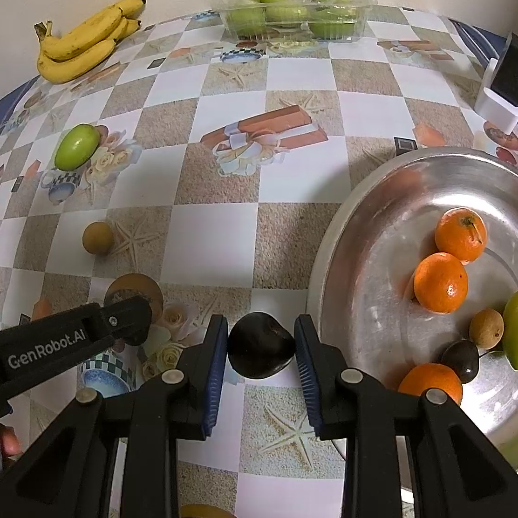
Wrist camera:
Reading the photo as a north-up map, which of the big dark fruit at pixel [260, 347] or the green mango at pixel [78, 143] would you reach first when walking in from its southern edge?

the big dark fruit

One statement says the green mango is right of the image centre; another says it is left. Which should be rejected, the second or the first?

the first

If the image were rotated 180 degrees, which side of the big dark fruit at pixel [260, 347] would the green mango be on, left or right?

right

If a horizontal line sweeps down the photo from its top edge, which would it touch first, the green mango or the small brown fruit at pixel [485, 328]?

the green mango

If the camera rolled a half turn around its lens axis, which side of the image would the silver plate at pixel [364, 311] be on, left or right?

left

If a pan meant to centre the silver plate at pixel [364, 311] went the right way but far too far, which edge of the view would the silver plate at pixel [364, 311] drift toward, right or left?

left

